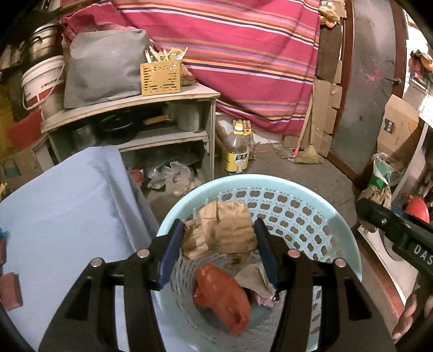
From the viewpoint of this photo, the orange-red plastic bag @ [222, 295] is 22.9 centimetres away.
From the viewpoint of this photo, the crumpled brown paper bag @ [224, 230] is 10.3 centimetres away.
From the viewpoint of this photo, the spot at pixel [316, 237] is 22.3 centimetres away.
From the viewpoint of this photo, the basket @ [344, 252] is 16.1 centimetres away.
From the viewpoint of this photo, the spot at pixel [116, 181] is 28.5 centimetres away.
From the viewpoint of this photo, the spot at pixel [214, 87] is 88.5 centimetres away.
